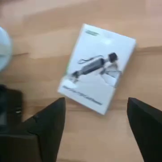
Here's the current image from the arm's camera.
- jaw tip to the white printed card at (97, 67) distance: 12.2 centimeters.
